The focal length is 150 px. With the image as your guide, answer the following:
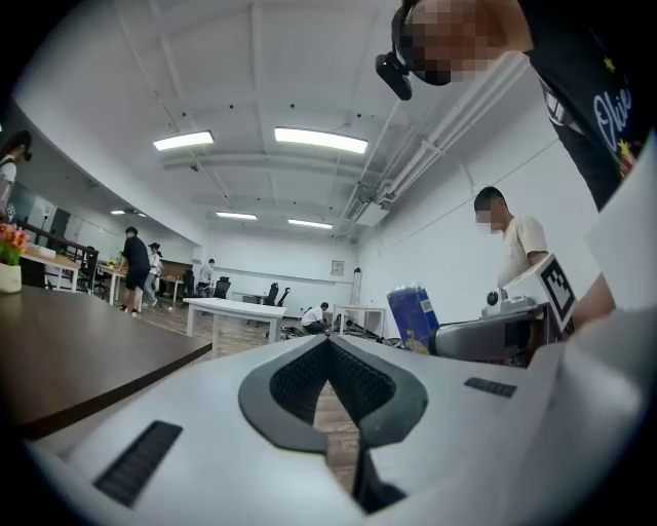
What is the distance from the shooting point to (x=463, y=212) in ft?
4.993

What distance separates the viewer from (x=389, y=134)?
2.031m

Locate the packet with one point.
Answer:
(415, 316)

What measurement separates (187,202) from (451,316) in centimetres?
647.6

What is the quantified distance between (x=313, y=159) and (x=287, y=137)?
1.130 m

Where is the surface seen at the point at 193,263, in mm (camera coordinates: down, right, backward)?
(96, -4667, -4472)

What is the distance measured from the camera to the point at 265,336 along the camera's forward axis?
266.0 cm

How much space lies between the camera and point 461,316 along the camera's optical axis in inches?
55.94

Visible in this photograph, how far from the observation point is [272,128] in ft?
7.014

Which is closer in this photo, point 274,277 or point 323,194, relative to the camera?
point 323,194

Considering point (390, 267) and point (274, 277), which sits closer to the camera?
point (390, 267)

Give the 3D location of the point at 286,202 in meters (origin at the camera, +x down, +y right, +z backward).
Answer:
(-1.643, -1.114, -4.165)

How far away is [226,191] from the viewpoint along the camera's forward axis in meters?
3.663

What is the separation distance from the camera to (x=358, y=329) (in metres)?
4.111

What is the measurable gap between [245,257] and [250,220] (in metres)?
1.260

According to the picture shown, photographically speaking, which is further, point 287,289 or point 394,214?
point 287,289

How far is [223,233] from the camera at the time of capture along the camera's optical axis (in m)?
4.881

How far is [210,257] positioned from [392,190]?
5746 millimetres
